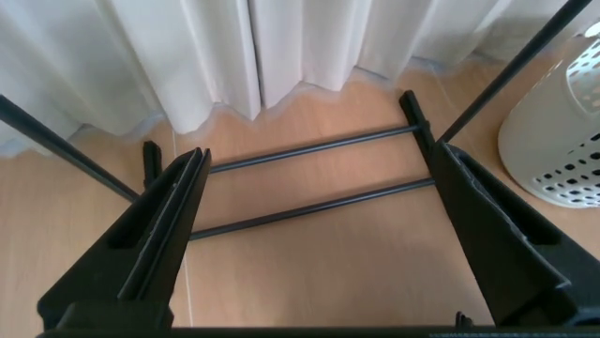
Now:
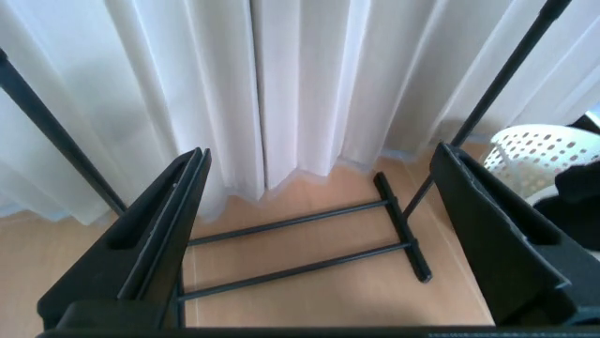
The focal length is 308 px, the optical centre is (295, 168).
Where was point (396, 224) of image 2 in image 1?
[426, 156]
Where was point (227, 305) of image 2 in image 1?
[222, 250]
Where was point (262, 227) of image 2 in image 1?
[262, 158]
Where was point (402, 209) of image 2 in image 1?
[436, 137]
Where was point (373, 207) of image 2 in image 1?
[398, 135]
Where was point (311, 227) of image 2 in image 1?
[322, 158]
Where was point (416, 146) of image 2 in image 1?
[456, 54]
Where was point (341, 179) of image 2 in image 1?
[359, 98]
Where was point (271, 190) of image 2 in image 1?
[269, 109]
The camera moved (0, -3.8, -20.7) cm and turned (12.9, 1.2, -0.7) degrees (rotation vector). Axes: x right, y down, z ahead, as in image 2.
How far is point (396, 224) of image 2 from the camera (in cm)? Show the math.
In image 1: (426, 156)
Lens distortion: small
Corrected for the turn = (426, 156) rotated by (-12.9, -1.2, 0.7) degrees = (420, 227)
Shift in x = 420 - 396 = 24 px
Pixels from centre = 420 - 295 = 125 px
Depth = (focal length × move right - pixels from centre × move ahead) / shift = (308 × 0 - 125 × (-20.7)) / 24 = (0 - (-2587.5)) / 24 = 2587.5 / 24 = 107.8 cm
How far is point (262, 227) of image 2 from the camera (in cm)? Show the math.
In image 1: (262, 158)
Lens distortion: small
Corrected for the turn = (262, 158) rotated by (-12.9, -1.2, 0.7) degrees = (254, 228)
Shift in x = 254 - 262 = -8 px, too small to triangulate
Depth by eye ≈ 104.1 cm
